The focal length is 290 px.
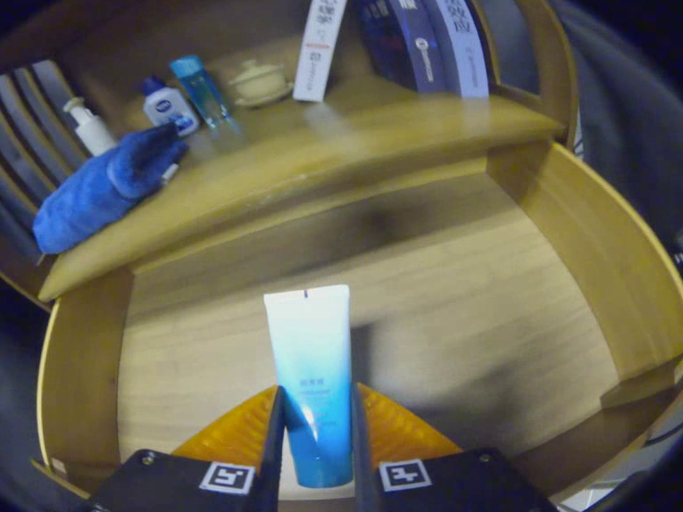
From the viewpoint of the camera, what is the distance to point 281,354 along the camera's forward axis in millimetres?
125

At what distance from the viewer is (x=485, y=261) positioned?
0.827 ft

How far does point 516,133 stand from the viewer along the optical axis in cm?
18.2

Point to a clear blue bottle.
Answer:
(201, 88)

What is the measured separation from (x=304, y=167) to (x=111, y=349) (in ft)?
1.017

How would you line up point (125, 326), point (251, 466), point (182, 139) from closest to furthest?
point (251, 466)
point (125, 326)
point (182, 139)

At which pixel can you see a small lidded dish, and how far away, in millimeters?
[258,83], 308 millimeters

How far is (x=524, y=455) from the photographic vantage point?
0.126m

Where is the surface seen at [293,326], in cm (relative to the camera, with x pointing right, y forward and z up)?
(-2.1, 12.6, -3.6)

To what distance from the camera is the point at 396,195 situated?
0.337m

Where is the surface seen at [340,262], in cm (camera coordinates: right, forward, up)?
(-0.1, 28.8, -0.7)

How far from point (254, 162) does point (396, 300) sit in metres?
0.174

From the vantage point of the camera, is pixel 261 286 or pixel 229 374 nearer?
pixel 229 374

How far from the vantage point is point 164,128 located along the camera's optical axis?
258 mm

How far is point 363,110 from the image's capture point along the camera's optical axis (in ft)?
0.832

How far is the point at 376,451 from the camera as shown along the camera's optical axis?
75mm

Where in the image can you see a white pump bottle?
(89, 126)

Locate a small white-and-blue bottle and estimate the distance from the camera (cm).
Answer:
[169,108], 31.6 cm

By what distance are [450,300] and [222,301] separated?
222 millimetres

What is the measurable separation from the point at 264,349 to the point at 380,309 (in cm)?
10.8

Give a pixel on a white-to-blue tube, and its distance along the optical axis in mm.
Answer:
(312, 375), 121 mm

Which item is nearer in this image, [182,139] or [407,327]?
[407,327]

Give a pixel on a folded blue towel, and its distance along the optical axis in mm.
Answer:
(104,188), 179 mm
